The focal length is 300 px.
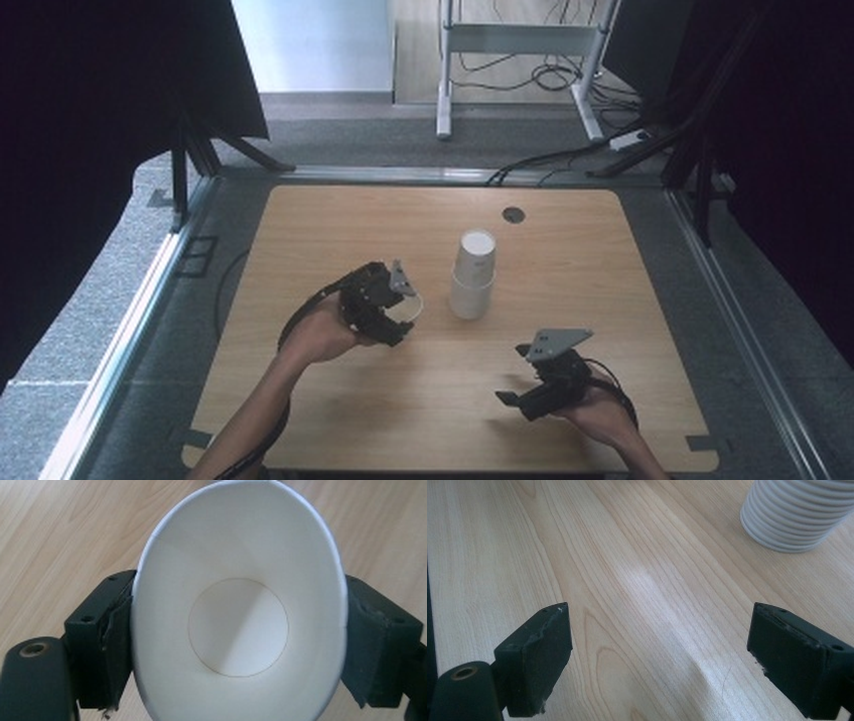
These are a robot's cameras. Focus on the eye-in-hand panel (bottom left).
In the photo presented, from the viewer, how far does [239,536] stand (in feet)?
0.375

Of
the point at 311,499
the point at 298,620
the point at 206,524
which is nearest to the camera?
the point at 206,524

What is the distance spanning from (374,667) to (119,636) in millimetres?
68

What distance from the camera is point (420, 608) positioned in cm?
18.7

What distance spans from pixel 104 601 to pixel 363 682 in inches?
2.90

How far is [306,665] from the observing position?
3.97 inches

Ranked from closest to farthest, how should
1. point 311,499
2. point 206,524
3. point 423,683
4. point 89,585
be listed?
point 423,683, point 206,524, point 311,499, point 89,585

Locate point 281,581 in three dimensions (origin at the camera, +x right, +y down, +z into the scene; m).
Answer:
(0.030, -0.008, 0.130)

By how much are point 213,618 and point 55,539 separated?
0.599ft

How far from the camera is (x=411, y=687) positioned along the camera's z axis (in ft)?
0.238

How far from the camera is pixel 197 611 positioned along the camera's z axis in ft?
0.482

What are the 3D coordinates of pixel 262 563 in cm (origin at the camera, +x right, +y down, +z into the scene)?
(2.1, -1.6, 12.9)

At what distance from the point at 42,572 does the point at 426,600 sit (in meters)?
0.287

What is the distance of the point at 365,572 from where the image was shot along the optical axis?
0.197 metres

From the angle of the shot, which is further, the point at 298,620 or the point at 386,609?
the point at 298,620

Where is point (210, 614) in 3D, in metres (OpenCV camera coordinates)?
(-0.001, 0.007, 0.147)

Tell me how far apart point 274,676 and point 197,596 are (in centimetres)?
5.3

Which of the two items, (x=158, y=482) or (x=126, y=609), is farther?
(x=158, y=482)

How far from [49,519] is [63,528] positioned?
0.017 metres

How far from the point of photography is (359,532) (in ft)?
0.666

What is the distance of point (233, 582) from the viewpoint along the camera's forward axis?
5.78 inches

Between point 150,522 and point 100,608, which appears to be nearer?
point 100,608

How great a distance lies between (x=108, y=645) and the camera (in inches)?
2.96
